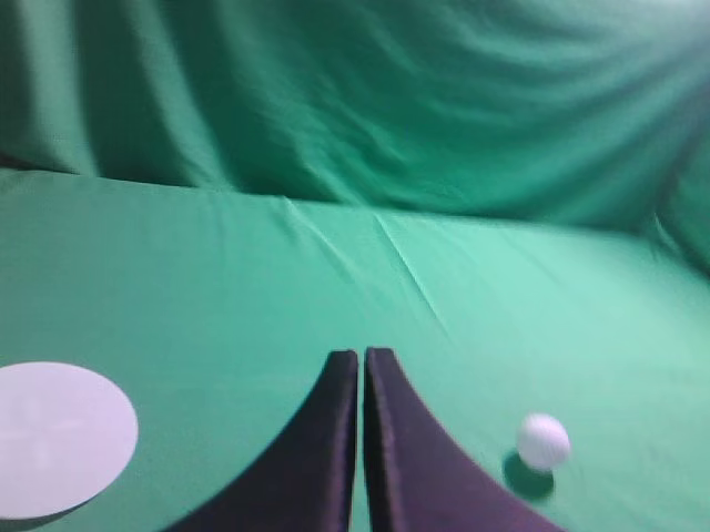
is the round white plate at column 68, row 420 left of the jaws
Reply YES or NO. YES
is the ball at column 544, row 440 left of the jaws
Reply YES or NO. NO
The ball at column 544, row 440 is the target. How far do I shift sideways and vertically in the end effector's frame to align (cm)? 13.6 right and 20.7 down
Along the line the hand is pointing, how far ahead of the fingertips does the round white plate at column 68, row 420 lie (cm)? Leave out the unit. 19.2
